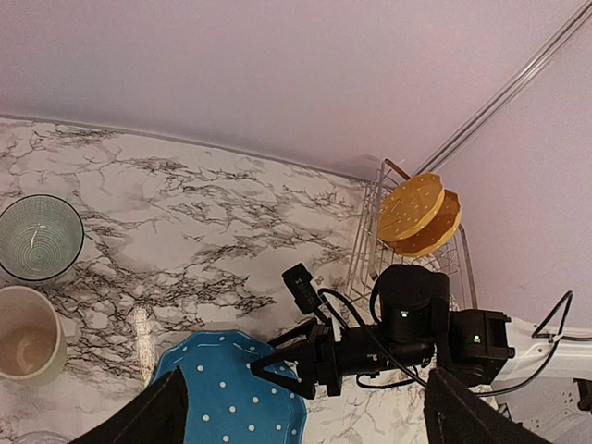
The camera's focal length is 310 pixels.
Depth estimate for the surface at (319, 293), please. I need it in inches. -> 13 inches
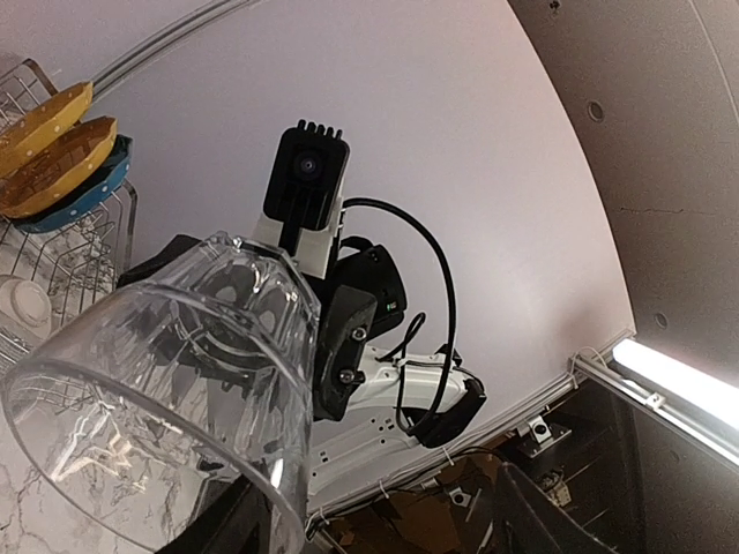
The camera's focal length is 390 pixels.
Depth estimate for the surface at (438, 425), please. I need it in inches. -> 18 inches
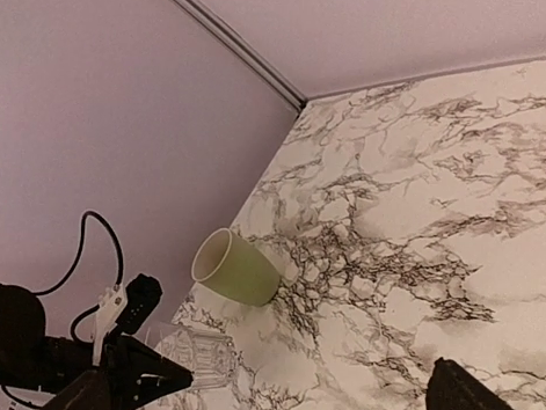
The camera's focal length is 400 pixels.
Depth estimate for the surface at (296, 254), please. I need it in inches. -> 22 inches
